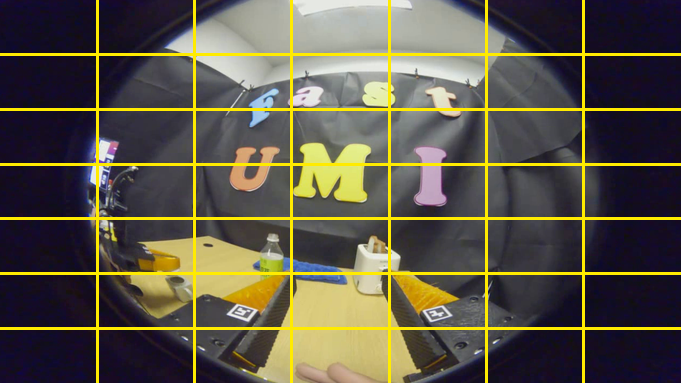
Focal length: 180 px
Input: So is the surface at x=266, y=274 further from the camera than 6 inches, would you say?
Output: Yes.
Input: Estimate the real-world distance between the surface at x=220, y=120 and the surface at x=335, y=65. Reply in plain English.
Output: Straight-line distance, the surface at x=220, y=120 to the surface at x=335, y=65: 44.1 inches.
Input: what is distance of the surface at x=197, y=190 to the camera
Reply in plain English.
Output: The distance from the camera to the surface at x=197, y=190 comes out to 38.0 inches.
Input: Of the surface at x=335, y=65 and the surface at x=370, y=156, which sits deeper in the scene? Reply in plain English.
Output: Of the surface at x=335, y=65 and the surface at x=370, y=156, the one with the larger depth is the surface at x=335, y=65.
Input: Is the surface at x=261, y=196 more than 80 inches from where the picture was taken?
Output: No.
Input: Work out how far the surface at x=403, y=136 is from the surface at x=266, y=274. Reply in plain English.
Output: A straight line from the surface at x=403, y=136 to the surface at x=266, y=274 would be 33.3 inches long.
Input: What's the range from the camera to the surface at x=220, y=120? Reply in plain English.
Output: From the lens, the surface at x=220, y=120 is about 43.5 inches away.
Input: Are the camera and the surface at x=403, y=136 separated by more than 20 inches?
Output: Yes.
